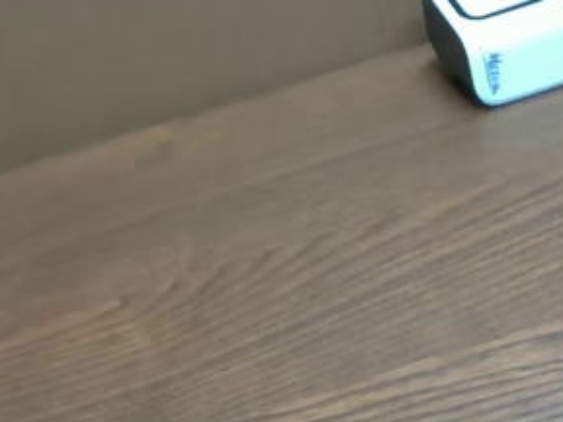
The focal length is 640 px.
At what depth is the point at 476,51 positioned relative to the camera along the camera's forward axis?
457mm

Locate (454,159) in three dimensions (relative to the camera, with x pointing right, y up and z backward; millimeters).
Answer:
(121, 36, -439)

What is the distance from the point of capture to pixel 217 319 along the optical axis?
0.37 m

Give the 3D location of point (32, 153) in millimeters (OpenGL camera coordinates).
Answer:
(-255, 60, -653)

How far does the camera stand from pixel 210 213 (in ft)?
1.52

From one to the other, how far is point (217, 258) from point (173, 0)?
0.29 m

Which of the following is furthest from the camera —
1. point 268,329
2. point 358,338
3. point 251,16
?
point 251,16

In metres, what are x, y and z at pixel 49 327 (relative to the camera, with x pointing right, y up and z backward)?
(-0.145, -0.073, -0.408)

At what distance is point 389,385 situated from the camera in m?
0.30

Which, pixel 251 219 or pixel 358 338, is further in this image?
pixel 251 219

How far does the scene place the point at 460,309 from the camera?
12.86 inches

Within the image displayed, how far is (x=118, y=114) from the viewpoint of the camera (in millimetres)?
639

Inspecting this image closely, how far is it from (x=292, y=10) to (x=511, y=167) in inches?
11.15

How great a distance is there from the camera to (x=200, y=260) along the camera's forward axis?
0.42m

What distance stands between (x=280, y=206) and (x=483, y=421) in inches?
8.54

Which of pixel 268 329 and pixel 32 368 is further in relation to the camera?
pixel 32 368

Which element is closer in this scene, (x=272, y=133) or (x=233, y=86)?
(x=272, y=133)

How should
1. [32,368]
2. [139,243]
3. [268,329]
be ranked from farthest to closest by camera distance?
1. [139,243]
2. [32,368]
3. [268,329]

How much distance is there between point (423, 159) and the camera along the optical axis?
0.45 m

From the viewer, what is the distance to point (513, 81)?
0.47m

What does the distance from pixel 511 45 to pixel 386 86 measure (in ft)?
0.42

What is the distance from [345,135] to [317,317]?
0.651 ft

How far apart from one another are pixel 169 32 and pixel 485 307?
410 millimetres
